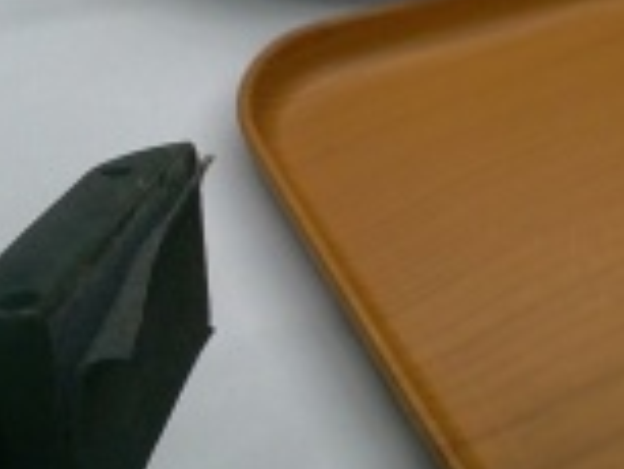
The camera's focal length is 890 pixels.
<question>depth from camera for the spot at pixel 475,393
Answer in meters.</question>
<answer>0.184 metres</answer>
<question>How far away does the spot at pixel 234,14 sit from the point where this was shot in meters?</question>
<answer>0.265 metres</answer>
<question>how far away is the spot at pixel 34,148 from the camera in this shot
Answer in meters.</question>
<answer>0.223 metres</answer>
